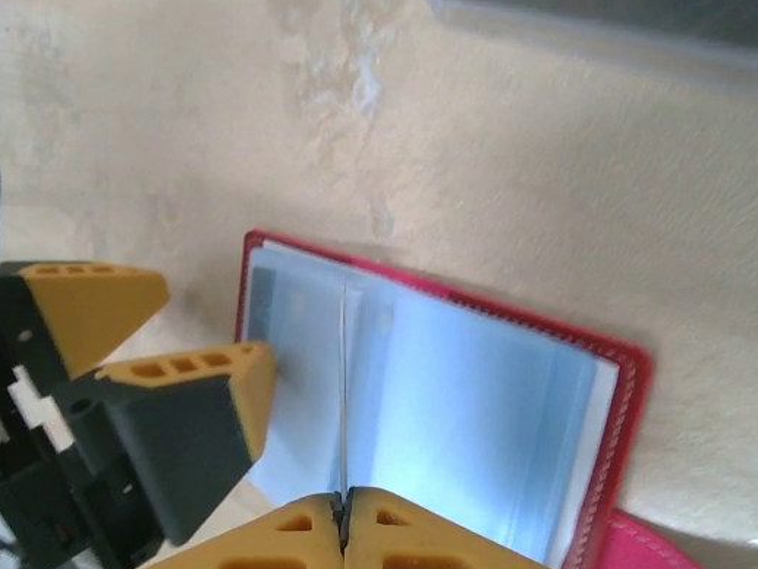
Going by the picture alone, is the card holder at column 612, row 389 up or down from the dark card at column 626, row 0? One word.
down
With the card holder at column 612, row 389 fixed, is moving the gripper to the right what it would take to align them? Yes or no?
yes
State which side of the image the dark card at column 626, row 0 should be moved toward to align with the gripper.
left
Would the fingertips overshoot the dark card at column 626, row 0 if the gripper advanced 4 cm? Yes or no?
no
